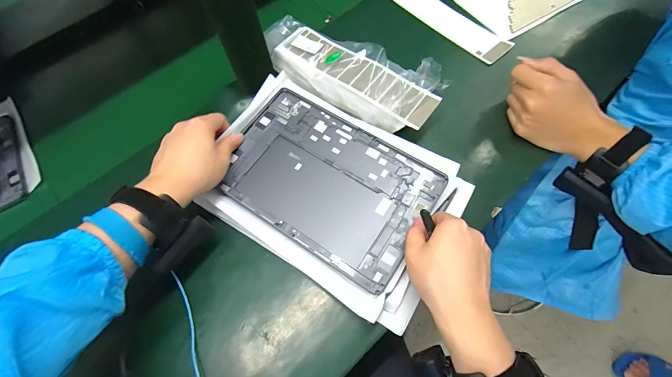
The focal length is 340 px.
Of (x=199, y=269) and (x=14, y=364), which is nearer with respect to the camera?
(x=14, y=364)

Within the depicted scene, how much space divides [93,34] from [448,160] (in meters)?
0.645

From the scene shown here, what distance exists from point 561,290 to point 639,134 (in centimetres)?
35.9

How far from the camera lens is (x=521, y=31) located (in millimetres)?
536

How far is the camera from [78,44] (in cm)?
59.1

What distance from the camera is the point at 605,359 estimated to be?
95.2 cm

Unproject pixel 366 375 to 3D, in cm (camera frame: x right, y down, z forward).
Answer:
(4.2, 26.0, 46.7)

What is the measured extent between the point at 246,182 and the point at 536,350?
1002 millimetres

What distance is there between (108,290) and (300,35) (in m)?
0.394

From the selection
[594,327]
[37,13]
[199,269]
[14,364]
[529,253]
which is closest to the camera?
[14,364]

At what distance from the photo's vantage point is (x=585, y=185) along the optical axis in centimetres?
43.3

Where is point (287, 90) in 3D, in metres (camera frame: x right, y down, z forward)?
(-0.067, -0.136, 0.464)

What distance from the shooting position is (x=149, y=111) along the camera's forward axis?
46.3cm

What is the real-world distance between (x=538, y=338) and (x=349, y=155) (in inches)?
36.60

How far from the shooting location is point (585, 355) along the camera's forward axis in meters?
0.971

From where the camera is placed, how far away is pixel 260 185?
0.411 metres

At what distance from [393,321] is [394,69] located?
12.28 inches

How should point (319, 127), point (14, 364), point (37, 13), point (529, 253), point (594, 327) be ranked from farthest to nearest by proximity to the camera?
point (594, 327), point (37, 13), point (529, 253), point (319, 127), point (14, 364)

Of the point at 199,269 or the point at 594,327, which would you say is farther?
the point at 594,327

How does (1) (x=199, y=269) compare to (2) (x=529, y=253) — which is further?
(2) (x=529, y=253)

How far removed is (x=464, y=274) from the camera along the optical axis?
0.303m

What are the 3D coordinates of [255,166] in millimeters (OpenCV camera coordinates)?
(-101, -28, 424)

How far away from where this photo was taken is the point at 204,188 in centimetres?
36.9
